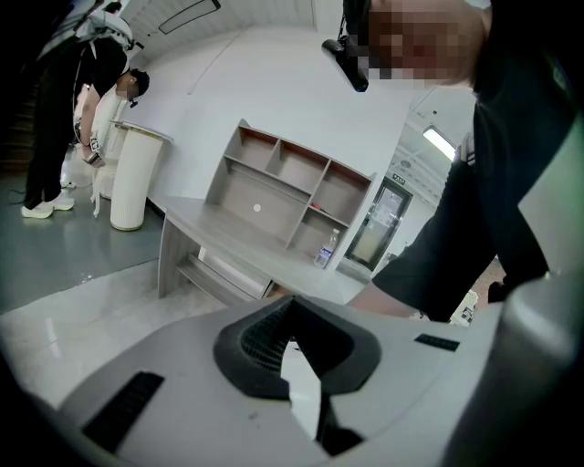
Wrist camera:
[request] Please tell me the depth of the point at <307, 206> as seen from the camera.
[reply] 0.690 m
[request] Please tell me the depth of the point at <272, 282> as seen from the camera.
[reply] 0.491 m
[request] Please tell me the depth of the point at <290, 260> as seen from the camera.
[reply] 0.631 m
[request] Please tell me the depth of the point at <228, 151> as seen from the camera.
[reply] 0.734 m
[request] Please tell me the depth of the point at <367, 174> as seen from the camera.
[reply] 0.737 m
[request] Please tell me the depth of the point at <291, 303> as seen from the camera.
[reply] 0.100 m
